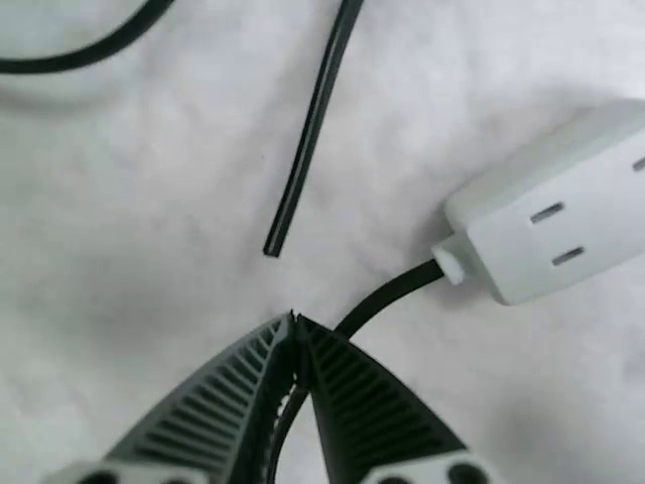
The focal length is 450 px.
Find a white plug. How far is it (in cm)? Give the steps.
Location: (551, 217)
Opposite edges: (524, 148), (588, 276)
Size in the image = √((588 − 524)² + (276 − 148)²) = 143 px
Real size ≈ 3.4 cm
Depth = focal length × real size / size in the image = 450 × 3.4 / 143 = 10.7 cm
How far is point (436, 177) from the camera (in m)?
0.12
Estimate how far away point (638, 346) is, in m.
0.14
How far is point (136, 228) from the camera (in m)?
0.12
